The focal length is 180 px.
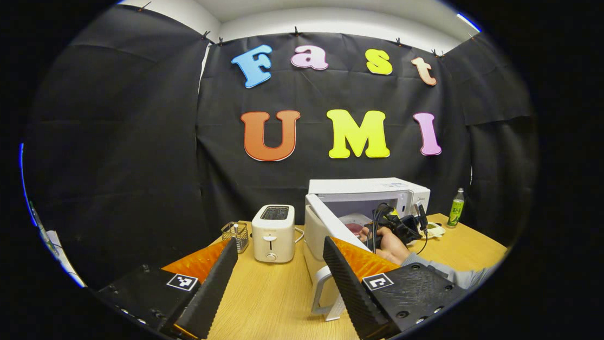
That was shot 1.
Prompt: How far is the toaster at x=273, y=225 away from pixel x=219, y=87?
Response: Roughly 85.6 centimetres

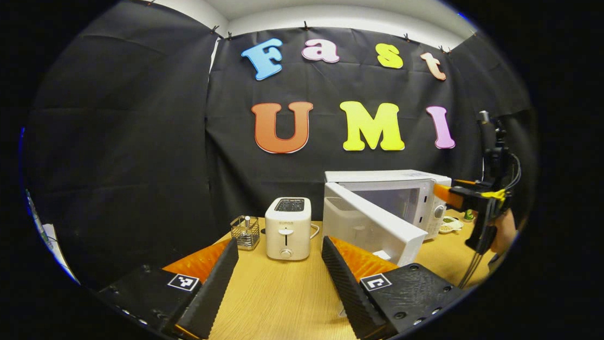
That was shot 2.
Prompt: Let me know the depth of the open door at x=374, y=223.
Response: Roughly 19.2 centimetres

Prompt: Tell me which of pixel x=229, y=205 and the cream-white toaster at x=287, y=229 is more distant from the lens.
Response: Pixel x=229, y=205

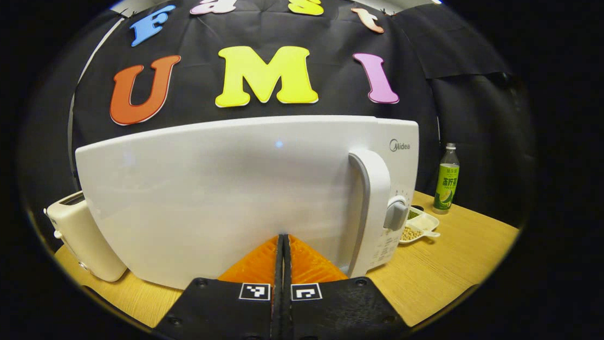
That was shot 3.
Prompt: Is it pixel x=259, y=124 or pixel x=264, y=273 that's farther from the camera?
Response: Pixel x=259, y=124

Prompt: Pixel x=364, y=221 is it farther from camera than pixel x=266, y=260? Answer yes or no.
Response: Yes

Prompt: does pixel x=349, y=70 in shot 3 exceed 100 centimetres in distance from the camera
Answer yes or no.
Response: No

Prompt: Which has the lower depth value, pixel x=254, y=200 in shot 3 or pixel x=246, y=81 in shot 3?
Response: Pixel x=254, y=200 in shot 3

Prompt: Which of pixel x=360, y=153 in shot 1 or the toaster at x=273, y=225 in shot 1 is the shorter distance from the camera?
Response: The toaster at x=273, y=225 in shot 1

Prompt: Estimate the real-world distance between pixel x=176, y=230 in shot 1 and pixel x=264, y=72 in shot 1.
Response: Roughly 104.9 centimetres

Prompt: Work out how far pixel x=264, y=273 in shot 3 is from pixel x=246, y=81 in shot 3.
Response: Roughly 55.0 centimetres

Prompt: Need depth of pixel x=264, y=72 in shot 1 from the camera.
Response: Roughly 81.3 centimetres

